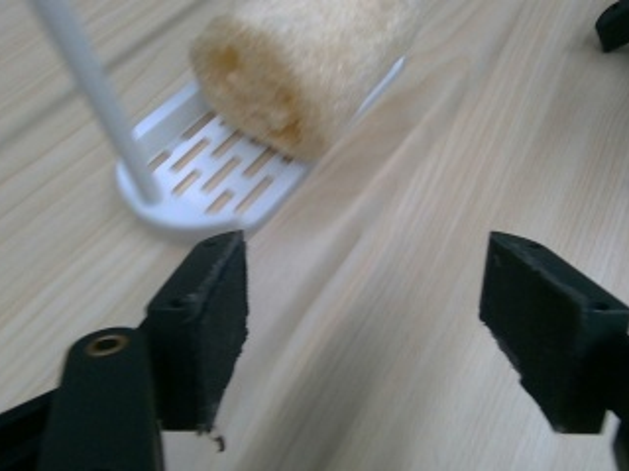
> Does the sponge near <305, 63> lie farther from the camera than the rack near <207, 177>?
no
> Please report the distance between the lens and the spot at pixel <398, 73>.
It's roughly 22cm from the lens.
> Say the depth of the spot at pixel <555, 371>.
The camera is 7cm from the spot at pixel <555, 371>.
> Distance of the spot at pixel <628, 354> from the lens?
It's 7cm away.
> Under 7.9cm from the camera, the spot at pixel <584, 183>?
no
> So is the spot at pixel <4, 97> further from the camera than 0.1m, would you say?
yes
